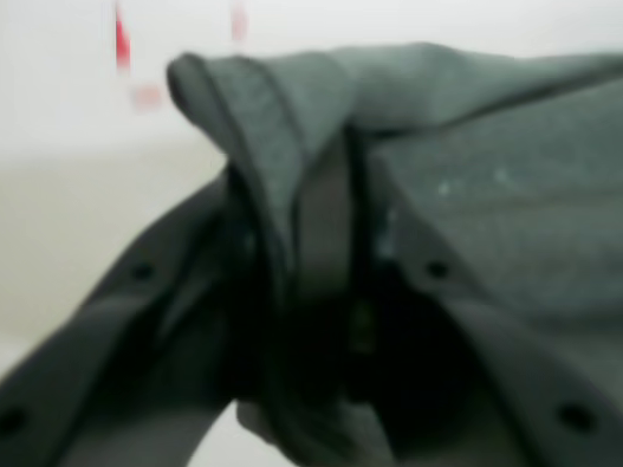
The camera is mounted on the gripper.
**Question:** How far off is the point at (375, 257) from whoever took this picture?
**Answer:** About 96 mm

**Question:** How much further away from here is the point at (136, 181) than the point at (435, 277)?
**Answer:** About 275 mm

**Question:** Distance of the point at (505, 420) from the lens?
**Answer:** About 64 mm

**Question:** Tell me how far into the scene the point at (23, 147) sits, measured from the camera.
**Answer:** About 400 mm

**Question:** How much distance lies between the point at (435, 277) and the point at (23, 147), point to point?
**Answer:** About 375 mm

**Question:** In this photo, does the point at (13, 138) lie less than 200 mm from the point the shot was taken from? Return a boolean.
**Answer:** False

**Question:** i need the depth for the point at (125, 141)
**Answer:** About 370 mm

